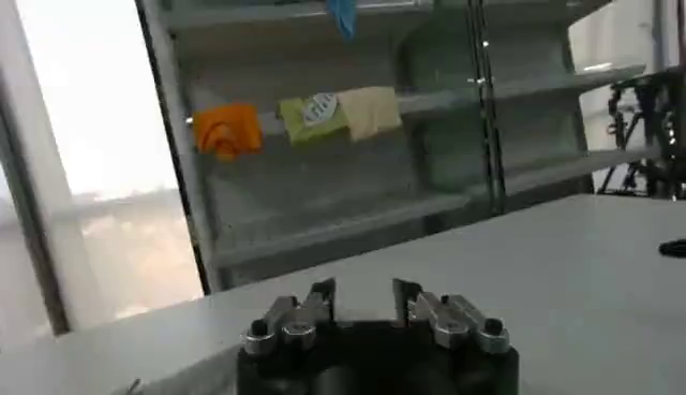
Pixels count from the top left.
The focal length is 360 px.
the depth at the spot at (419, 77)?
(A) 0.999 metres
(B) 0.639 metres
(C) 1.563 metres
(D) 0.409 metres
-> C
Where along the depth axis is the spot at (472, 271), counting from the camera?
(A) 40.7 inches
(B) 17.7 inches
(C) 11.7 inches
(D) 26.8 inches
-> B
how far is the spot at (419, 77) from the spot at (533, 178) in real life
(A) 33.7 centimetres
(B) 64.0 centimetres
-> B
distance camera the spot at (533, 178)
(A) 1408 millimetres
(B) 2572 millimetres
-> A
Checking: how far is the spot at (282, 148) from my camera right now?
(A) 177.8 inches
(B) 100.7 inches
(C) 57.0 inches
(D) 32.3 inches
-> C
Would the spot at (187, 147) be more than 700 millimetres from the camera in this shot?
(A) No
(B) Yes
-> B
